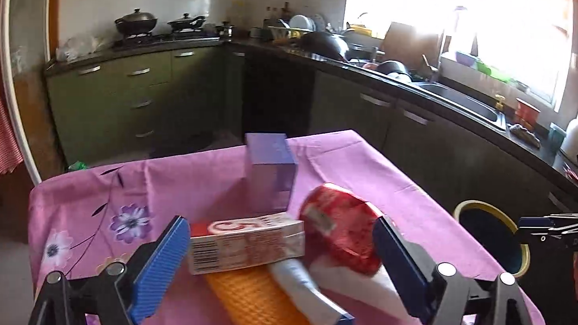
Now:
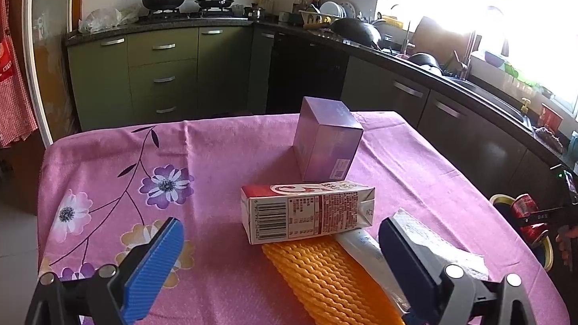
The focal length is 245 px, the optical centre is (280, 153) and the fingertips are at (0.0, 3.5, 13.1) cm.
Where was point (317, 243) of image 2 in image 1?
[249, 273]
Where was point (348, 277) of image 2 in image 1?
[274, 302]
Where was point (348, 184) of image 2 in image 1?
[282, 217]
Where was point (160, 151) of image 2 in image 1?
[125, 192]
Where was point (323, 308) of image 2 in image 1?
out of view
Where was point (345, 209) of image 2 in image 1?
[271, 243]
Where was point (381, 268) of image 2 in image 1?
[303, 295]
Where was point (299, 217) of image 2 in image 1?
[229, 252]
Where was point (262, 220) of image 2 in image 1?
[198, 256]
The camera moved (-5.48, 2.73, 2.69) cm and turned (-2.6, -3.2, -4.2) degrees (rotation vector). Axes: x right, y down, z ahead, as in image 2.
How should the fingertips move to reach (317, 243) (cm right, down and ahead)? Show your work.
Match in image 1: (249, 273)
Lens distortion: too large to triangulate
Depth: about 19.2 cm
Right of the camera: about 3.1 cm
Down from the camera: about 7.4 cm
Offset = (right, down, depth) - fingertips = (3.1, 7.4, 19.2) - (0.0, 3.5, 13.1) = (3.1, 3.9, 6.1) cm
Between the fingers? no
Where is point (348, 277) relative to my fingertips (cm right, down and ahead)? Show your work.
Match in image 1: (274, 302)
Lens distortion: too large to triangulate
Depth: about 16.4 cm
Right of the camera: about 5.2 cm
Down from the camera: about 9.4 cm
Offset = (right, down, depth) - fingertips = (5.2, 9.4, 16.4) - (0.0, 3.5, 13.1) = (5.2, 5.9, 3.3) cm
Between the fingers? no
